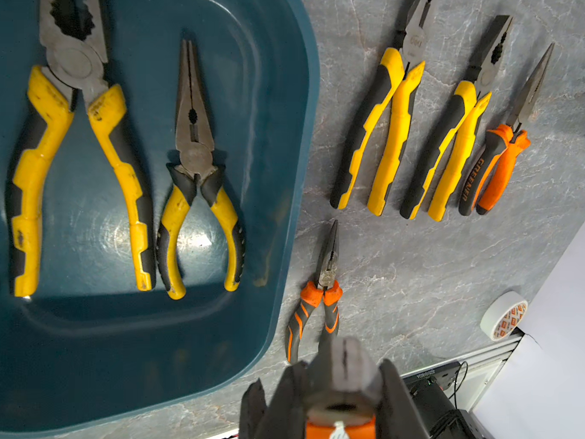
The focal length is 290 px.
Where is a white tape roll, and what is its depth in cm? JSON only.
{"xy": [503, 316], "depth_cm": 49.5}
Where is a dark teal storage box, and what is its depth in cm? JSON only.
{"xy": [76, 357], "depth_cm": 19.1}
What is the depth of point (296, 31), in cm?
12.8
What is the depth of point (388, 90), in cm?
21.3
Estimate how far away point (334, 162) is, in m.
0.241
